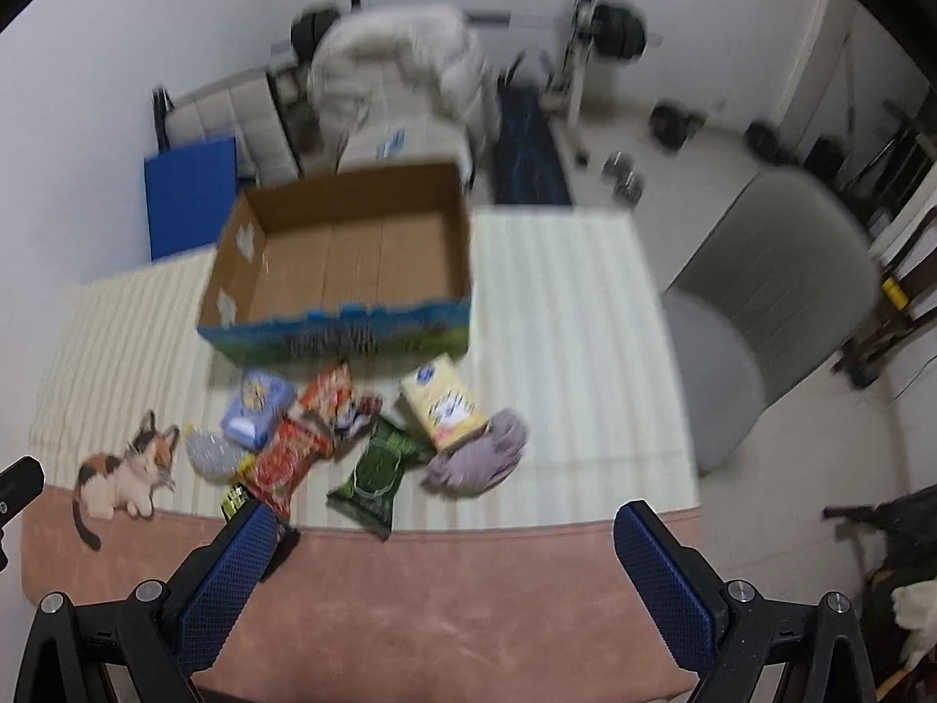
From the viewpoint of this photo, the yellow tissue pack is 0.45 m away.
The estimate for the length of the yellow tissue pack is 0.10 m.
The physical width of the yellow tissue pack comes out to 0.06 m.
